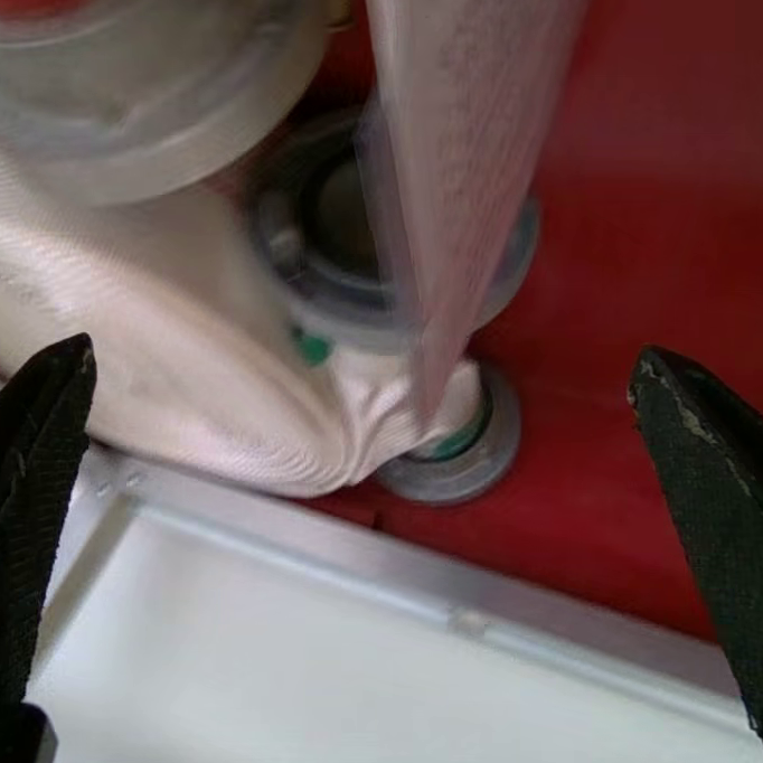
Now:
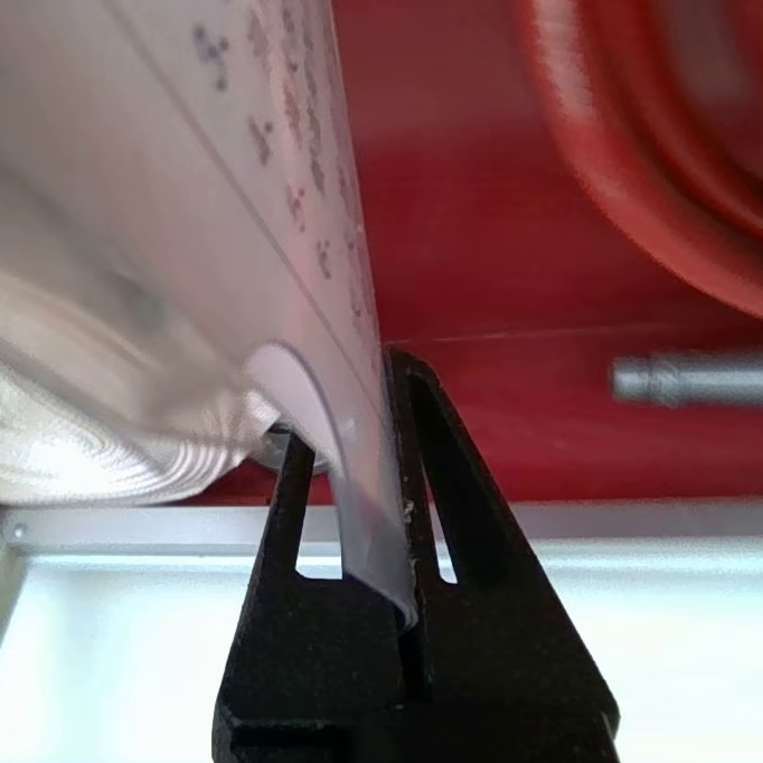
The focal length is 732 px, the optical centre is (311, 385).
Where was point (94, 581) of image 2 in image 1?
[191, 545]
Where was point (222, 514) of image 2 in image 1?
[327, 525]
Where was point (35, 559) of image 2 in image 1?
[142, 511]
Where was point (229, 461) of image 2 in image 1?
[352, 478]
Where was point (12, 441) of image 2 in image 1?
[148, 405]
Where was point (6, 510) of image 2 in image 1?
[126, 457]
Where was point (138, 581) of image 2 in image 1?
[232, 560]
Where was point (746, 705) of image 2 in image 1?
out of view
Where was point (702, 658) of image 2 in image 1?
out of view
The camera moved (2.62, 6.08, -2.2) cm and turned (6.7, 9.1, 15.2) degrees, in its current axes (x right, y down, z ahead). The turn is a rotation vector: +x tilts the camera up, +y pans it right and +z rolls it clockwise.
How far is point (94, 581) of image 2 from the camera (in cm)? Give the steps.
In image 1: (191, 545)
Lens distortion: small
Without the rotation = (191, 545) rotated by (-6.7, -9.1, -15.2) degrees = (124, 688)
Parallax in y = 688 − 581 = 107 px
Pixels from centre = 688 − 385 = 303 px
Depth = (focal length × move down − pixels from centre × move ahead) / parallax = (732 × 6.08 − 303 × (-2.2)) / 107 = (4450.56 − (-666.6)) / 107 = 5117.16 / 107 = 47.8 cm
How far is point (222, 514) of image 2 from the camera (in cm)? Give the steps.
In image 1: (327, 525)
Lens distortion: small
Without the rotation = (327, 525) rotated by (-6.7, -9.1, -15.2) degrees = (259, 622)
Parallax in y = 622 − 514 = 108 px
Pixels from centre = 622 − 385 = 237 px
Depth = (focal length × move down − pixels from centre × move ahead) / parallax = (732 × 6.08 − 237 × (-2.2)) / 108 = (4450.56 − (-521.4)) / 108 = 4971.96 / 108 = 46.0 cm
